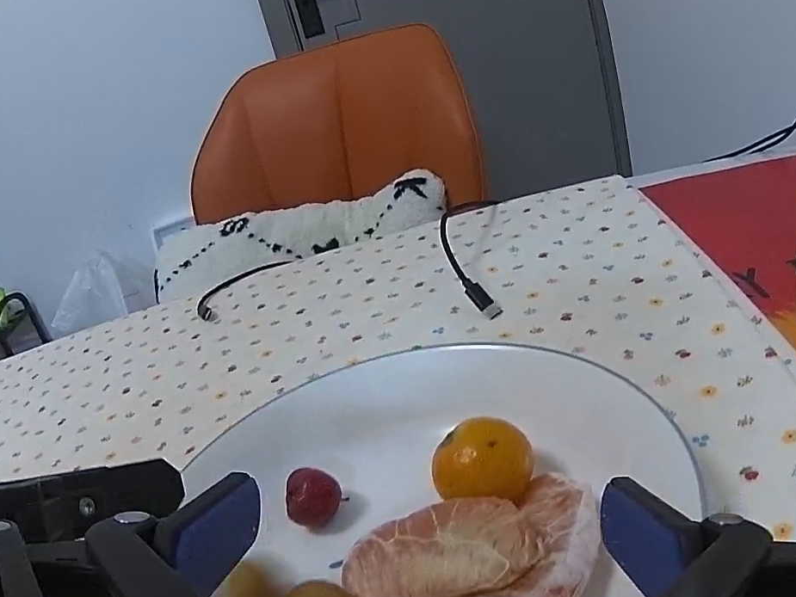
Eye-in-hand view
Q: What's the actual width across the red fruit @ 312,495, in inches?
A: Approx. 0.9 inches.
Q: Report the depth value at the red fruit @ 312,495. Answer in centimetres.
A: Approx. 25.0 centimetres.
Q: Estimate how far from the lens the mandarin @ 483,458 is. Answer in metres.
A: Approx. 0.226 metres.
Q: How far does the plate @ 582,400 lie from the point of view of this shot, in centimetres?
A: Approx. 25.0 centimetres.
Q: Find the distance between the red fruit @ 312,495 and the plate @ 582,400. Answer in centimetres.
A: Approx. 11.4 centimetres.
